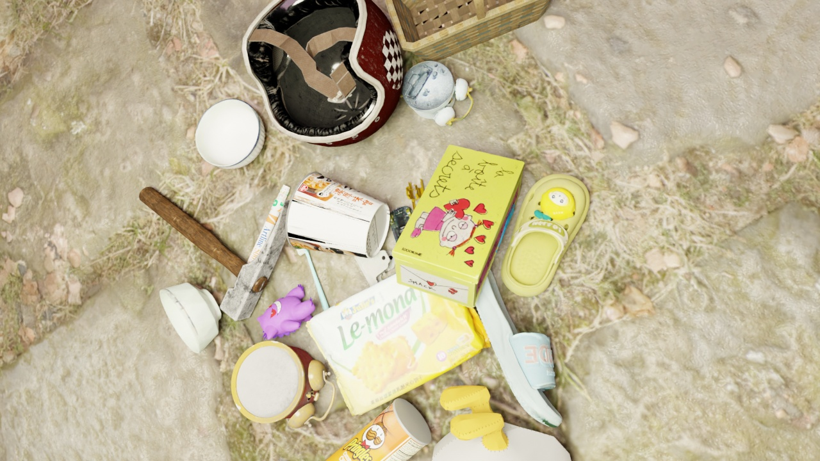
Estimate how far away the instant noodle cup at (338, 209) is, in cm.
89.1
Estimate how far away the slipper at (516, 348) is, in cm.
81.7
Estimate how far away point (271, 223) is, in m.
0.972
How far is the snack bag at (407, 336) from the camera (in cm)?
86.5
